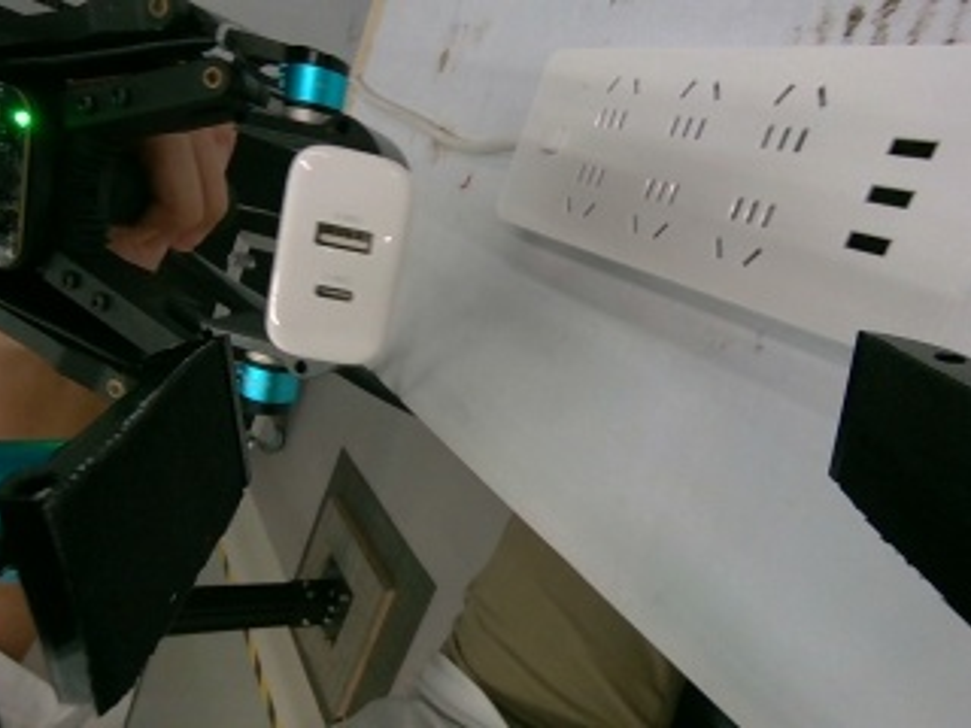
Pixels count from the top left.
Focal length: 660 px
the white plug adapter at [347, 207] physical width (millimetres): 27
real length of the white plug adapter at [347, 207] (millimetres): 47
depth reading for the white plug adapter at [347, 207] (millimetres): 145
